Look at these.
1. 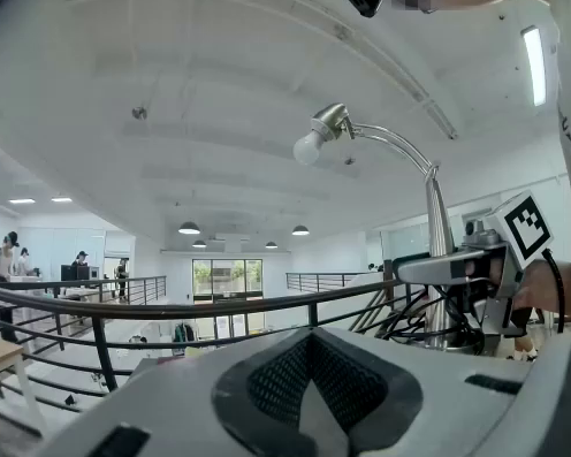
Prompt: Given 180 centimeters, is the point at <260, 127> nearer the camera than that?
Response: nope

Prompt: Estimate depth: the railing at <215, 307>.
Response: about 96 centimeters

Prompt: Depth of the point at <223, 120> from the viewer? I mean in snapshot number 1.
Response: about 285 centimeters

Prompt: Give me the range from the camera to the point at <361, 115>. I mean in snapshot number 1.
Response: about 262 centimeters

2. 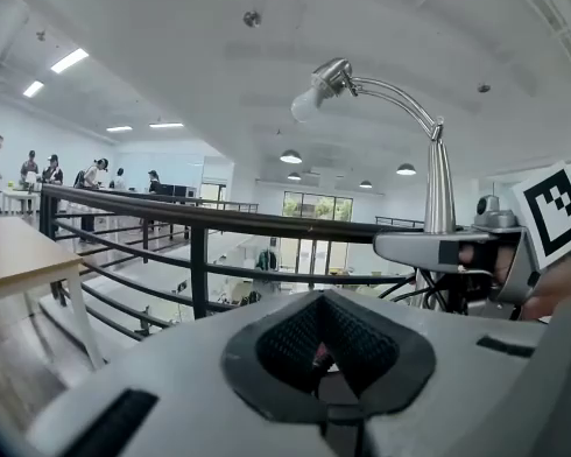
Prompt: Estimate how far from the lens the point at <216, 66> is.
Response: about 243 centimeters

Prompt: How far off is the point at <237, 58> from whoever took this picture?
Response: about 241 centimeters

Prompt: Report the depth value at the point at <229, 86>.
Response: about 316 centimeters

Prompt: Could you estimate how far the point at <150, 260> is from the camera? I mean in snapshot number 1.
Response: about 562 centimeters

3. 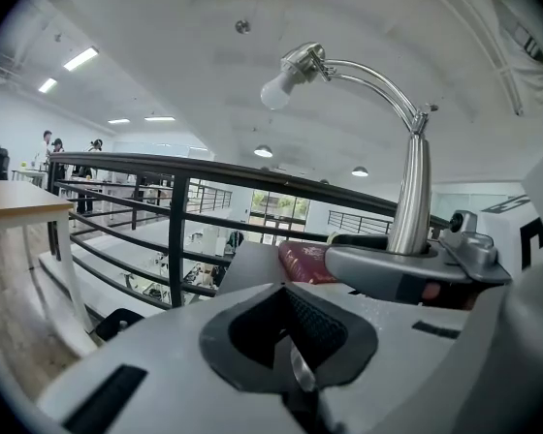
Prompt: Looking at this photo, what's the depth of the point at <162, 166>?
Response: about 54 centimeters

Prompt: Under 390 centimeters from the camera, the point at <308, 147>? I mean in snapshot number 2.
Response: nope

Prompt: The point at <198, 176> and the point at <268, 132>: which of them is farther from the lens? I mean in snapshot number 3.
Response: the point at <268, 132>

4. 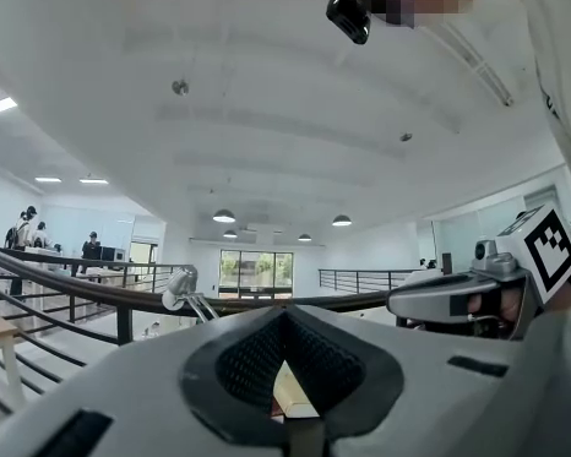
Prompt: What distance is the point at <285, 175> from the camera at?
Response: about 485 centimeters

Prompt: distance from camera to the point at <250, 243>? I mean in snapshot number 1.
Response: about 775 centimeters

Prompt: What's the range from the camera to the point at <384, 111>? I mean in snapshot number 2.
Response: about 318 centimeters

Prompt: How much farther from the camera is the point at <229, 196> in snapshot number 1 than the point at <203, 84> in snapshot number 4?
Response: 317 centimeters

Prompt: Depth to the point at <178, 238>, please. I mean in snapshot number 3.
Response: about 59 centimeters

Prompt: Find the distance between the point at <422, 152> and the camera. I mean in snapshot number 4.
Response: about 363 centimeters

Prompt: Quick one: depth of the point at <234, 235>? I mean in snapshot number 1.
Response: about 721 centimeters

